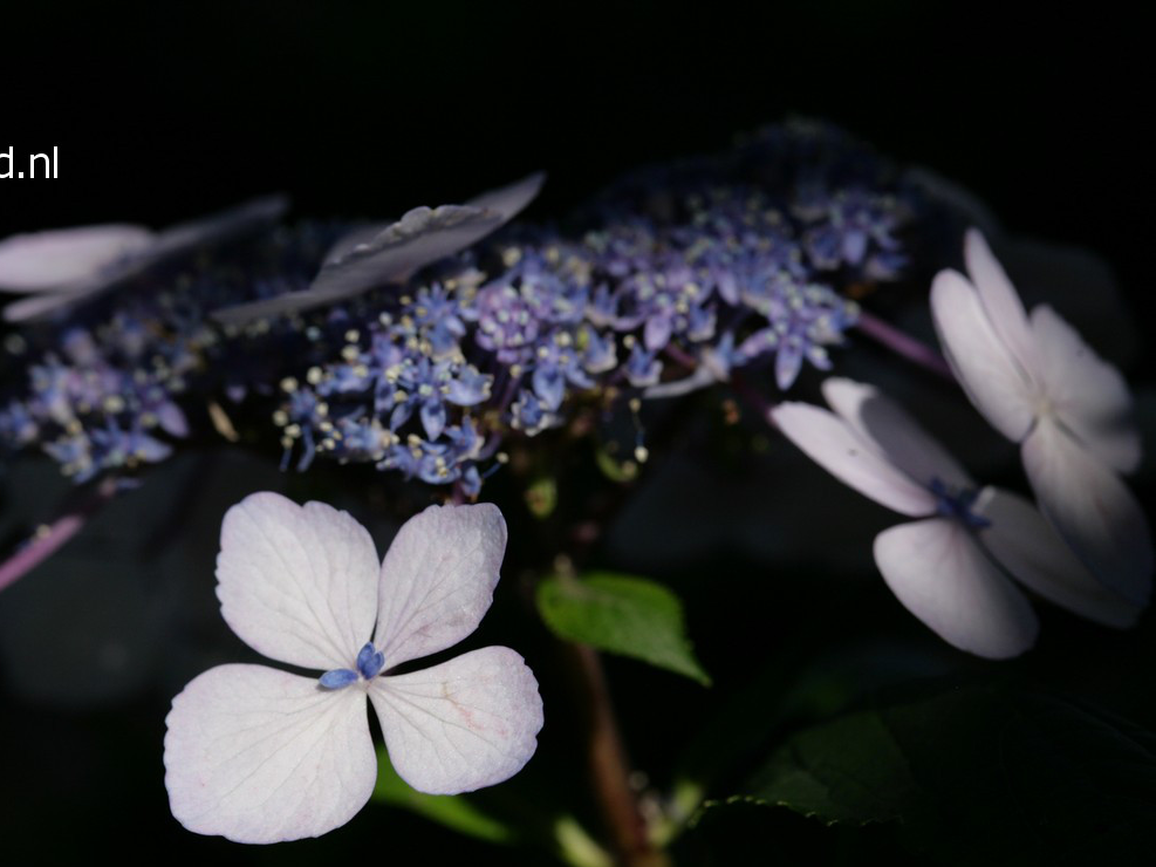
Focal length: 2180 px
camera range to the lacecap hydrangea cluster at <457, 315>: 8.0 in
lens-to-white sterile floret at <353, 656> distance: 7.5 in
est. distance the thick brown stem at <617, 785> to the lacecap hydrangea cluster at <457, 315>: 2.4 in
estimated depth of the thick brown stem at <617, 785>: 9.3 in
